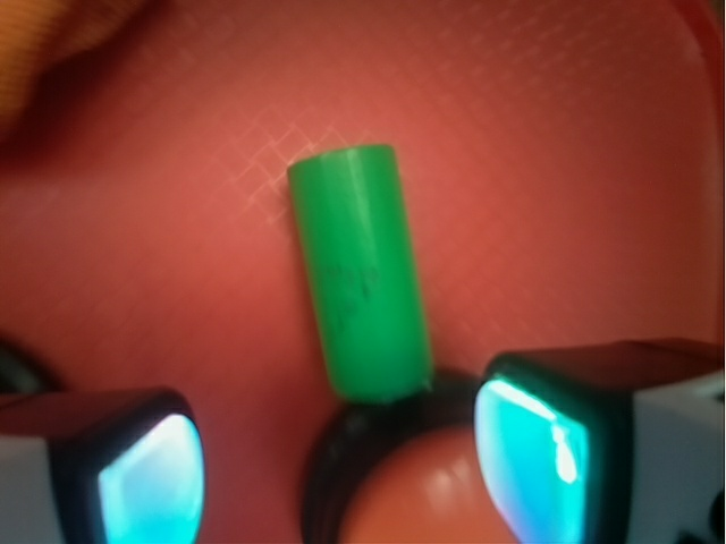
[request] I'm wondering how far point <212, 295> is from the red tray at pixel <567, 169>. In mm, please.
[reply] Between the red tray at pixel <567, 169> and point <212, 295>, the distance is 130mm.
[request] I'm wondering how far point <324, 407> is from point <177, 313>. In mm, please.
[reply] Between point <177, 313> and point <324, 407>, the distance is 54mm.
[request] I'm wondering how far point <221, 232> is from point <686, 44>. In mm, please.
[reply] Between point <686, 44> and point <221, 232>, the distance is 205mm.
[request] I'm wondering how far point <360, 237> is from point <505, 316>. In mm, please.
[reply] Between point <505, 316> and point <360, 237>, the distance is 71mm.
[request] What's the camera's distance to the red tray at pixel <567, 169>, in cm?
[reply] The red tray at pixel <567, 169> sits 13.1cm from the camera.
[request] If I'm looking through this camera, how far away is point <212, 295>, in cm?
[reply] From the viewpoint of this photo, point <212, 295> is 11.2cm away.
